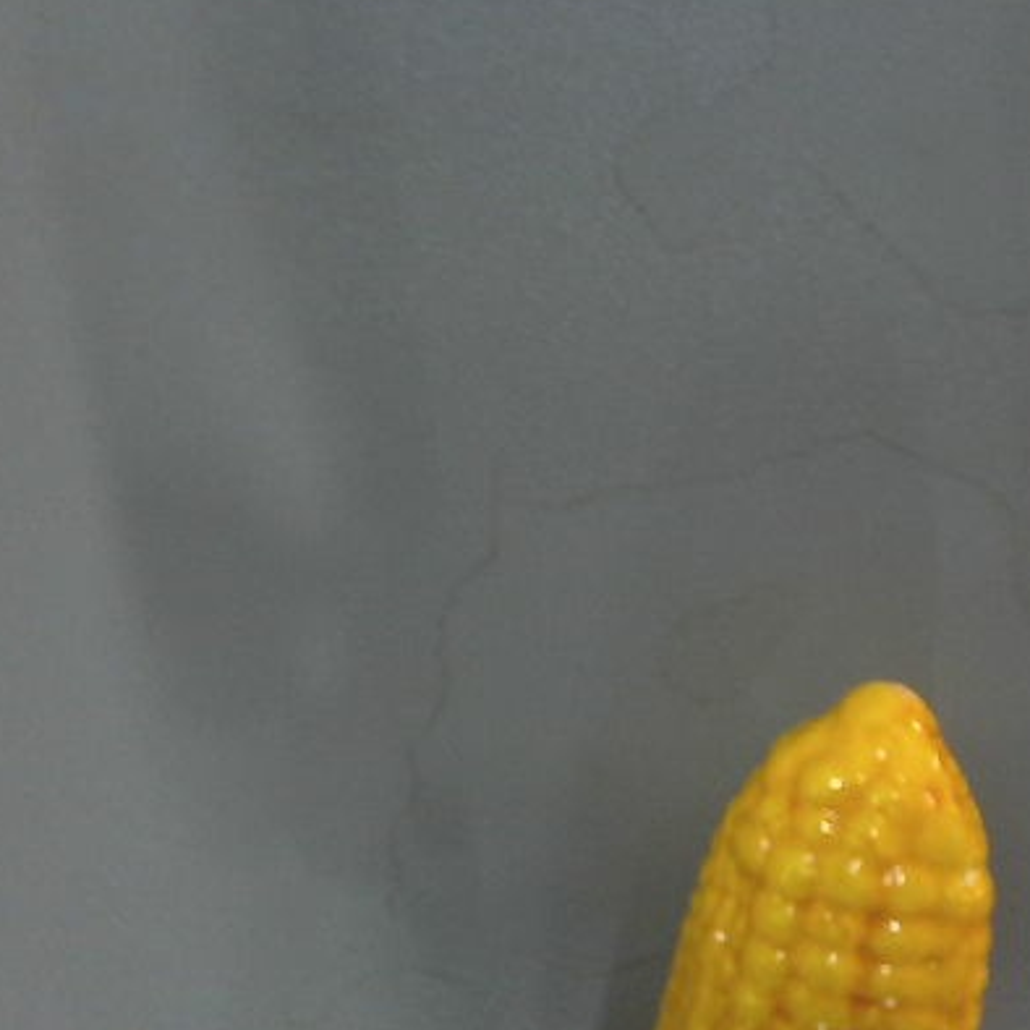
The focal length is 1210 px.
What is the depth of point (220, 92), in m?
0.152
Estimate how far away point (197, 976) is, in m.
0.173
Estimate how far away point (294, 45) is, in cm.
15.1
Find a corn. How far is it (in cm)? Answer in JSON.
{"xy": [830, 971], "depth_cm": 13.1}
